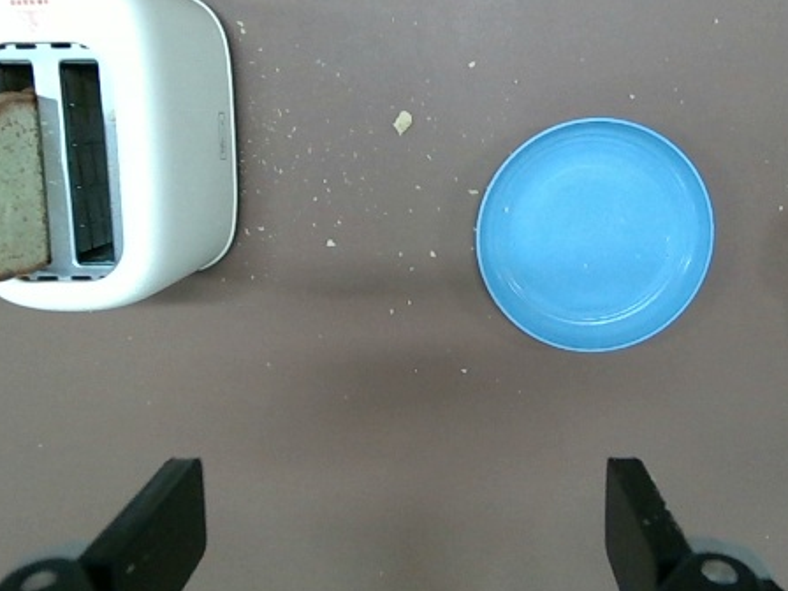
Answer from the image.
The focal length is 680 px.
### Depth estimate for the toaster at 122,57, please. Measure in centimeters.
It's about 41.5 cm away.

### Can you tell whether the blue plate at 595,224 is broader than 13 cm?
Yes.

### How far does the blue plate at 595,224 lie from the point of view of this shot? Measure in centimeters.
Looks like 58.4 cm.

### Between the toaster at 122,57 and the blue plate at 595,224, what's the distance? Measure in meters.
That's roughly 0.381 m.

